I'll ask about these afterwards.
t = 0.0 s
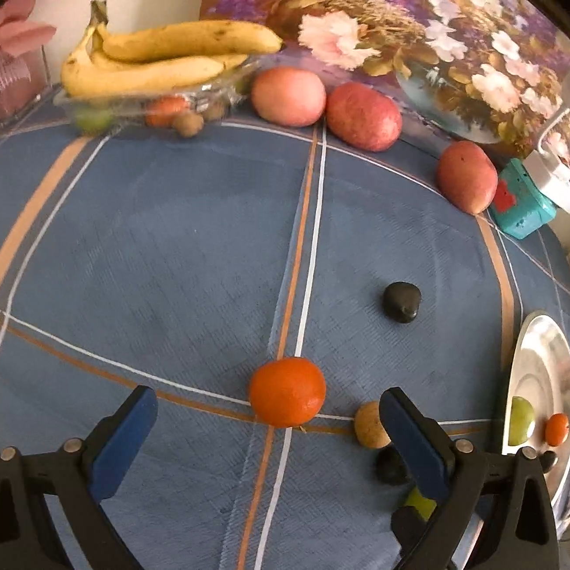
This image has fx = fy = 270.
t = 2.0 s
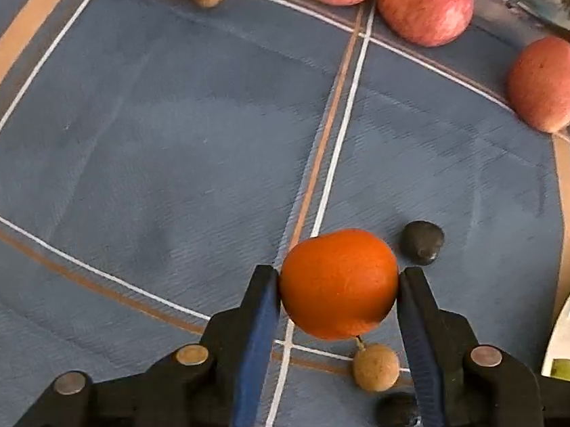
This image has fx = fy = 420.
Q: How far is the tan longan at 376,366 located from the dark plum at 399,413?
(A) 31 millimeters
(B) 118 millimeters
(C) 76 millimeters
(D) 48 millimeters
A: A
